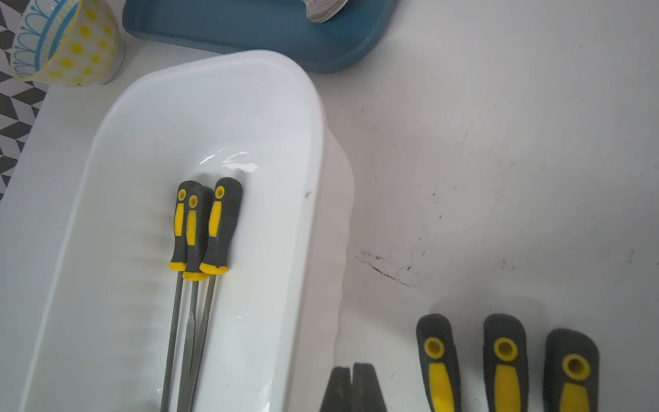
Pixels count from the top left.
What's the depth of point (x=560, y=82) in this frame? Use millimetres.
139 mm.

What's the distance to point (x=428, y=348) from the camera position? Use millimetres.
122 mm.

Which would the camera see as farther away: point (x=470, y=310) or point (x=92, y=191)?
Point (x=92, y=191).

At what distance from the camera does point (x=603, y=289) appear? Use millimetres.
116 mm.

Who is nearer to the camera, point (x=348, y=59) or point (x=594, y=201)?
Point (x=594, y=201).

